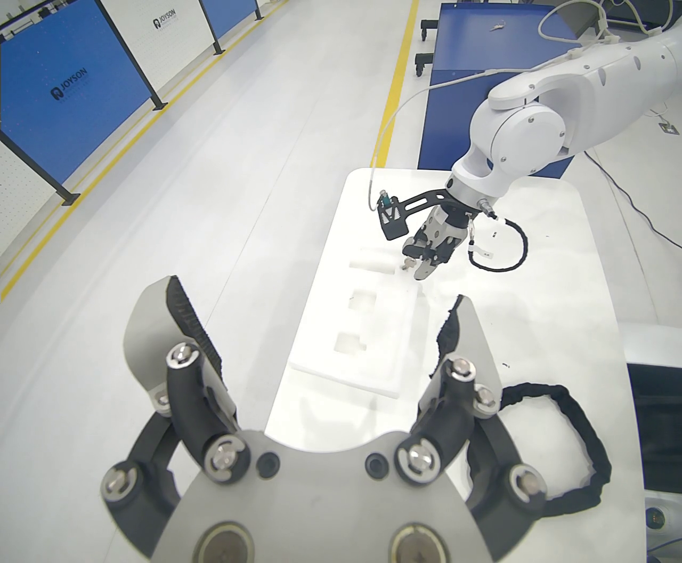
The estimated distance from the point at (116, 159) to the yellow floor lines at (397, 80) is 2.69 m.
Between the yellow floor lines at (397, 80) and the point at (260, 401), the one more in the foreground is the point at (260, 401).
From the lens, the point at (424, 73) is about 2.18 m away.
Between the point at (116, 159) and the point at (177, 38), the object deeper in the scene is the point at (177, 38).
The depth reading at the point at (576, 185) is 1.37 m.
